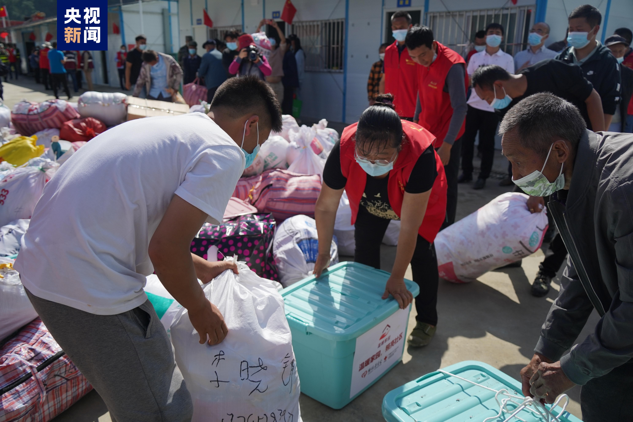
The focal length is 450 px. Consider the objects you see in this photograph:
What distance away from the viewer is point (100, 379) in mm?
1203

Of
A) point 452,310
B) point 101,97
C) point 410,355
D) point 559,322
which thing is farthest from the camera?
point 101,97

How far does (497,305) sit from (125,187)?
2511 mm

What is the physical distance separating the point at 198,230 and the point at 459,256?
2227 millimetres

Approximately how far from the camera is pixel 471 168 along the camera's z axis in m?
5.40

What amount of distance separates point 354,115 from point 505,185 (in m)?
3.98

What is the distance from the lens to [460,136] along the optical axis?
345 centimetres

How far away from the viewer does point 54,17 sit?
21.5 m

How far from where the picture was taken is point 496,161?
6652 mm

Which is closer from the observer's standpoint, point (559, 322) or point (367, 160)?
point (559, 322)

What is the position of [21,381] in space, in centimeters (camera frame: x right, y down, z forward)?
(-113, 65, 171)

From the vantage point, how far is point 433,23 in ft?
23.4

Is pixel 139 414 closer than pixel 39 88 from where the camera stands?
Yes

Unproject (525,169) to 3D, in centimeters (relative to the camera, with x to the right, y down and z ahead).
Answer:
(61, -12, 129)

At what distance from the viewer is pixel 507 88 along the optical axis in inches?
117

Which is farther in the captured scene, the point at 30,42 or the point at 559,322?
the point at 30,42

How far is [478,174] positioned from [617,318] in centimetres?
490

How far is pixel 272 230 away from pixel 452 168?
5.17 ft

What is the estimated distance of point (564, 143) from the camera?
1.22 meters

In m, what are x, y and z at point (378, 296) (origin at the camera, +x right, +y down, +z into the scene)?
(0.28, 0.39, 2.03)

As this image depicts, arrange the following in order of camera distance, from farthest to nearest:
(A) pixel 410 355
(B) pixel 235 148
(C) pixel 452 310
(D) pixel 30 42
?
(D) pixel 30 42 → (C) pixel 452 310 → (A) pixel 410 355 → (B) pixel 235 148

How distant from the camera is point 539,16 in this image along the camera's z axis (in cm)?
603

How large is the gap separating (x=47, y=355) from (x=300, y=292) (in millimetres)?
1076
